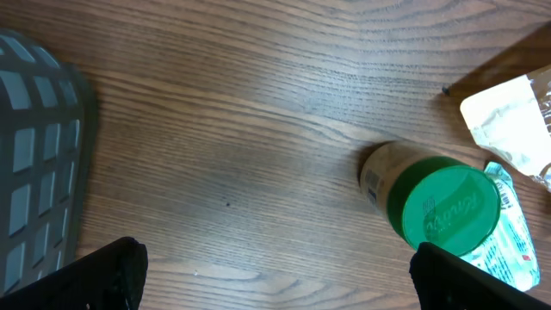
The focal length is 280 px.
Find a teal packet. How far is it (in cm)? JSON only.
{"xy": [504, 257], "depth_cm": 24.9}
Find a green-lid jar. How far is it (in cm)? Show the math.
Location: (435, 196)
Opposite edges: (411, 246), (444, 156)
Size in pixels = √((444 − 411)² + (246 − 156)²) = 96 px
Physical size ≈ 6.3 cm
Distance = focal length × physical size / size in pixels = 280 × 6.3 / 96 = 18.4 cm
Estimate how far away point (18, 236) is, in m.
0.155
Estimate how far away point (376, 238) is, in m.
0.273
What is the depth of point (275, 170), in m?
0.254
